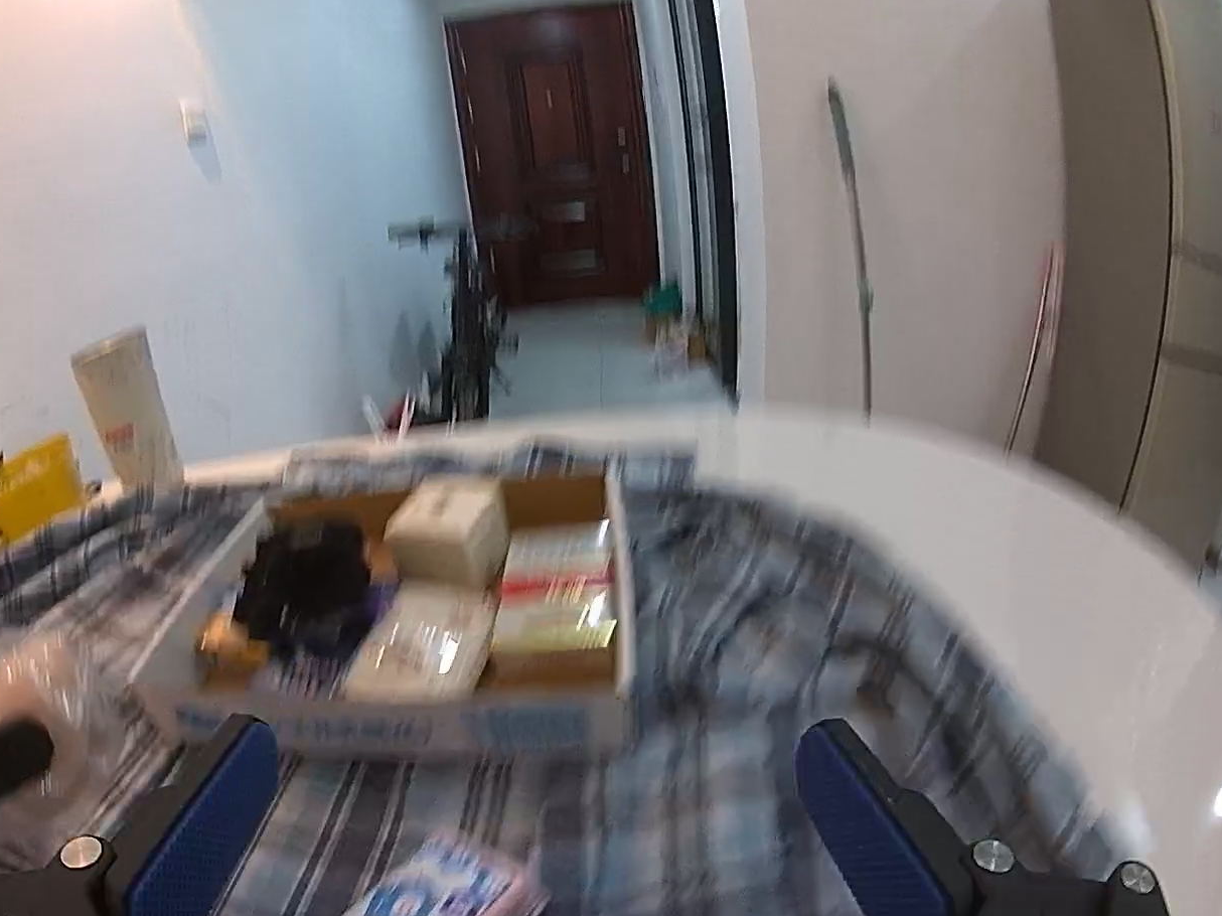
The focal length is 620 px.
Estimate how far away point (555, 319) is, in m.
3.87
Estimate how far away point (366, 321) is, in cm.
208.6
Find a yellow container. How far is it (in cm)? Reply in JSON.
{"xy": [39, 481], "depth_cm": 43.5}
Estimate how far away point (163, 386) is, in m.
1.05
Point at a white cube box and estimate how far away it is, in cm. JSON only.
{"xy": [447, 530], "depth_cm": 32.4}
